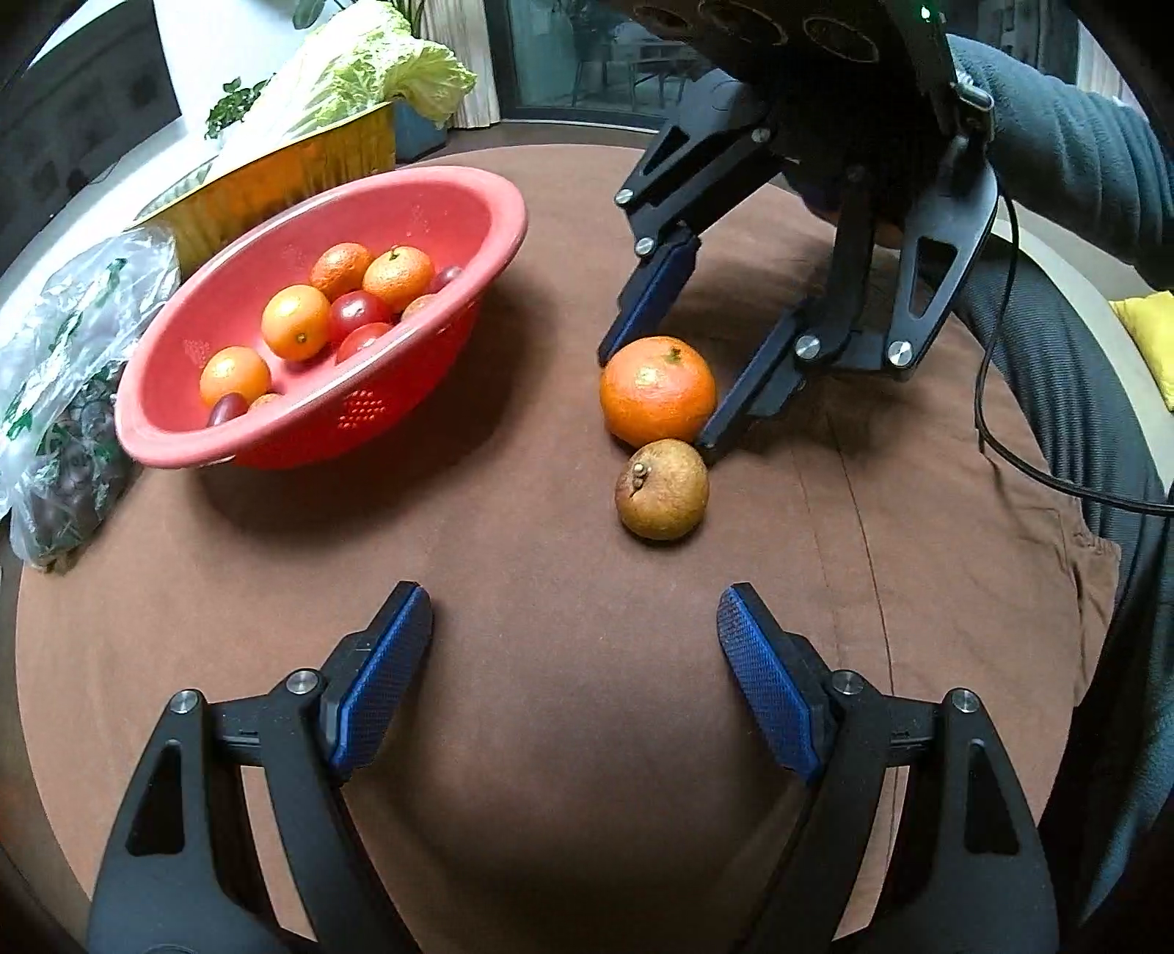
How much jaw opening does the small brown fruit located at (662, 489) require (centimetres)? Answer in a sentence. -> The small brown fruit located at (662, 489) is approximately 2.6 cm in width.
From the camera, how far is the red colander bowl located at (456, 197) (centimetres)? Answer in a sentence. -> The depth of the red colander bowl located at (456, 197) is 18.5 cm.
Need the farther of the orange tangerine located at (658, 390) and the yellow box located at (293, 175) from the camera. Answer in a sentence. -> Measured from the camera, the farther of the orange tangerine located at (658, 390) and the yellow box located at (293, 175) is the yellow box.
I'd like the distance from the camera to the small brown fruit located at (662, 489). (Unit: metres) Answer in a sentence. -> The distance between the lens and the small brown fruit located at (662, 489) is 0.119 m.
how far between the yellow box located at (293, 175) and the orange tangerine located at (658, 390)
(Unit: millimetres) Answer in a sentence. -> The distance separating the yellow box located at (293, 175) and the orange tangerine located at (658, 390) is roughly 254 mm.
